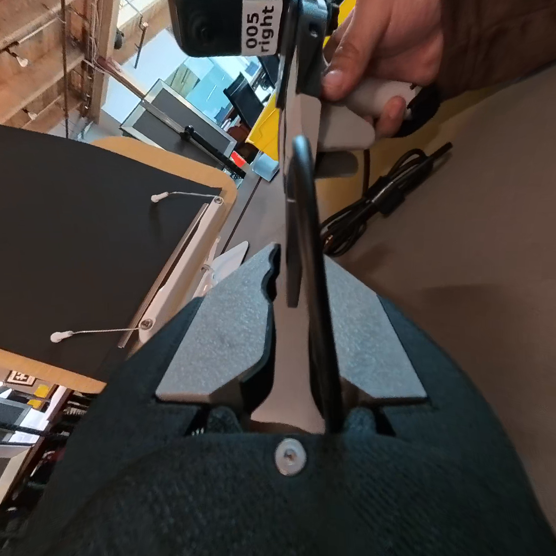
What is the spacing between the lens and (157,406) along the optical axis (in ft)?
0.213

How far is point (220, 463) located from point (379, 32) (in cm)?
23.3

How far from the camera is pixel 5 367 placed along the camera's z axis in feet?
0.931

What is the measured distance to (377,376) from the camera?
68mm

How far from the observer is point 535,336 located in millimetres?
112

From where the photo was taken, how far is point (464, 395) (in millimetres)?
63

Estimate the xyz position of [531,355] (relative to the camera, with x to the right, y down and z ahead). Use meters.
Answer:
(0.110, 0.033, 0.110)

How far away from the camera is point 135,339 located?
1.007 ft

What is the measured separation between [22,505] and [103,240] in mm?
2093

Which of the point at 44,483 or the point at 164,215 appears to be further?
the point at 44,483

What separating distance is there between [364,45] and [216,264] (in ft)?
1.440

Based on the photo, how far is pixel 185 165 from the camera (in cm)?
42.8

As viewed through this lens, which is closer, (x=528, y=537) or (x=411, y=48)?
(x=528, y=537)

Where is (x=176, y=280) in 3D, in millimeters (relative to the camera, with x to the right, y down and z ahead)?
(-117, 2, 322)

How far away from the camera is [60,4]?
12.066 feet

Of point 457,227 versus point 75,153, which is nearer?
point 457,227

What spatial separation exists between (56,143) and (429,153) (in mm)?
512

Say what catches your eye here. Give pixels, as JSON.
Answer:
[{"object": "bundled black cable", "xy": [371, 207]}]
